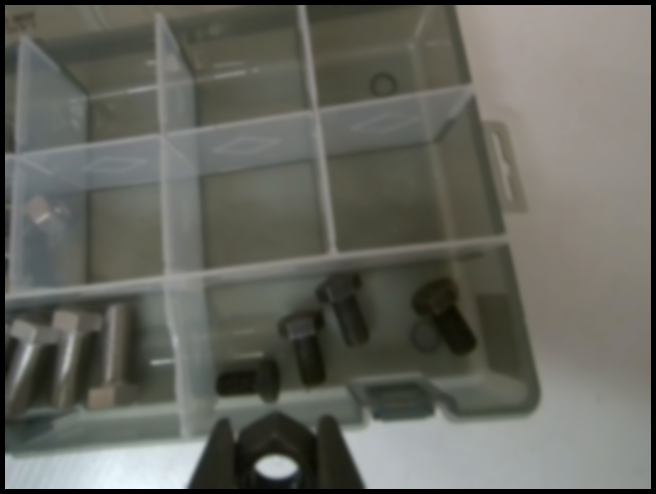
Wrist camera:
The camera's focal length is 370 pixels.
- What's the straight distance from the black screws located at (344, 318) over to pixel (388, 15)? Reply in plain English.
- Around 161 millimetres.
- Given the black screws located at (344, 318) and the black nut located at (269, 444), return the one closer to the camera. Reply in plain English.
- Pretty sure it's the black nut.
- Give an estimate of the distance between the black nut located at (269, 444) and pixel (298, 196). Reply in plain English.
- roughly 148 millimetres
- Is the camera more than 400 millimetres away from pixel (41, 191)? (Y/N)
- N
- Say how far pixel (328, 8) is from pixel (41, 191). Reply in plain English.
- Just about 184 millimetres.
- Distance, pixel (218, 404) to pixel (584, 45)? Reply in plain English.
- roughly 295 millimetres
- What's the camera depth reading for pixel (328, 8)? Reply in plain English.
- I'd say 199 millimetres.
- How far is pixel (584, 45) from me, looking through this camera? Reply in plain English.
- Estimated at 247 millimetres.
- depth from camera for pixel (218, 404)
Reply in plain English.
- About 195 millimetres.
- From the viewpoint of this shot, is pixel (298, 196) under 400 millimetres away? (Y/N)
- Y
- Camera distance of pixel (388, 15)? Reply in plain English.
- 213 millimetres from the camera.
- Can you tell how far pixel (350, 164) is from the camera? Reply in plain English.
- The depth is 220 millimetres.
